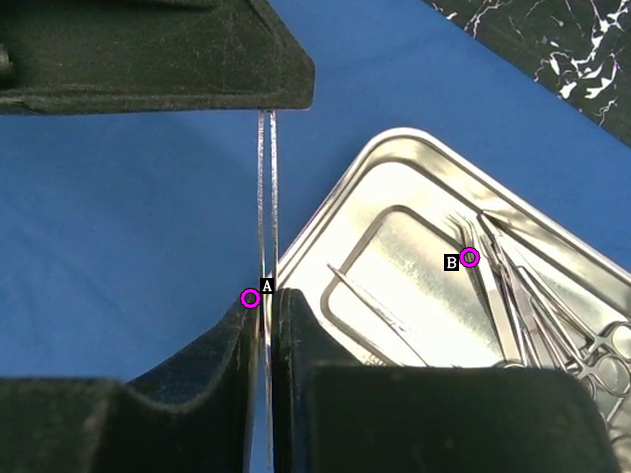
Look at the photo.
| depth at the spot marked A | 12.8cm |
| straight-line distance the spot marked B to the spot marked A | 23.1cm |
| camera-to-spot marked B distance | 32.5cm |
